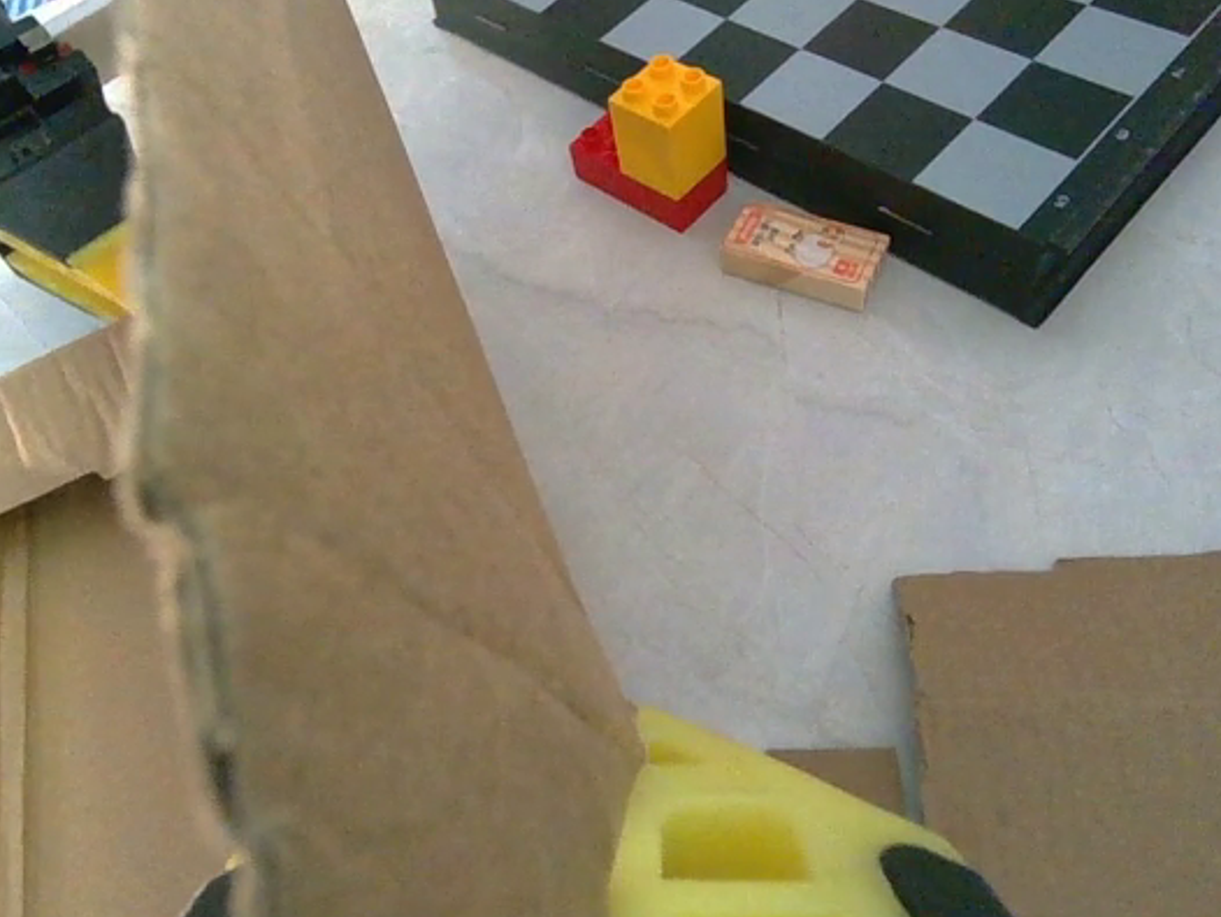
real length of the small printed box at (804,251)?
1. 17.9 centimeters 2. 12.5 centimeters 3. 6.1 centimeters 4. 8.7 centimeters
3
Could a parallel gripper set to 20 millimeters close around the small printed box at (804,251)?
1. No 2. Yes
1
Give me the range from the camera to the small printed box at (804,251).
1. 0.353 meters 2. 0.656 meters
1
